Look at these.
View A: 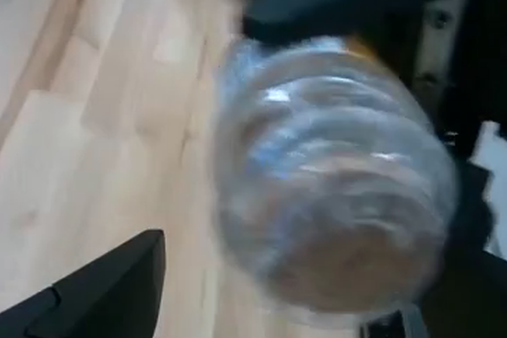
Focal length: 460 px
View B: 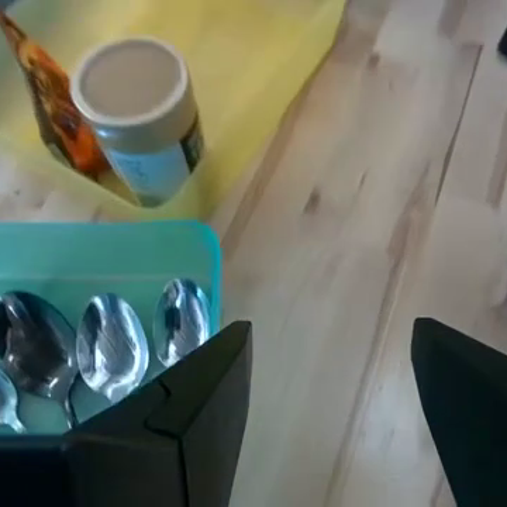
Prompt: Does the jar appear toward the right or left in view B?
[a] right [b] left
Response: [b]

